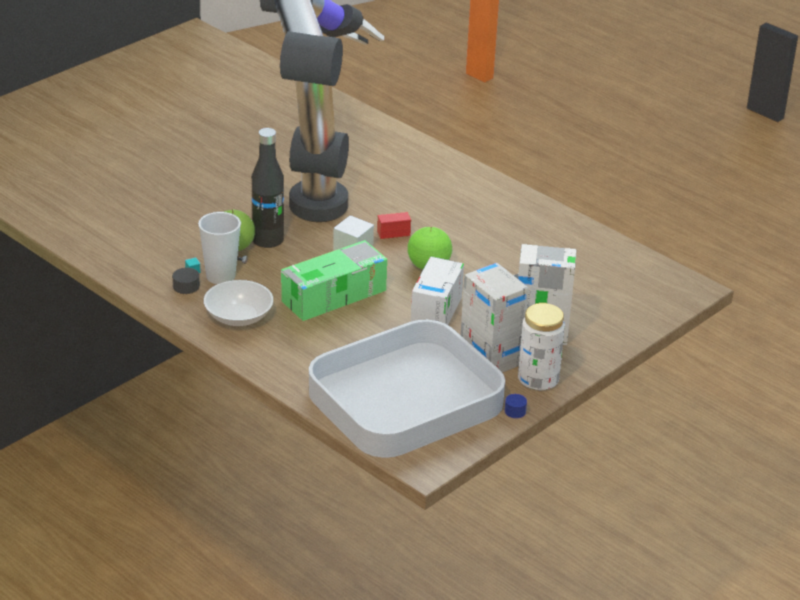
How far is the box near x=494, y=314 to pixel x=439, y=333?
~0.5 feet.
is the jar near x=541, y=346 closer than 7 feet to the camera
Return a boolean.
False
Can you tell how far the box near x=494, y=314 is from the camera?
~10.3 feet.
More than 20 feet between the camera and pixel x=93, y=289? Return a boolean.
False
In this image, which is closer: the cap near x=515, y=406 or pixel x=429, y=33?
The cap near x=515, y=406.
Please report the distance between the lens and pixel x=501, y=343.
~10.4 feet.
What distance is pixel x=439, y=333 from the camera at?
~10.7 feet.
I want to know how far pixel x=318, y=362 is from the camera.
~10.4 feet.
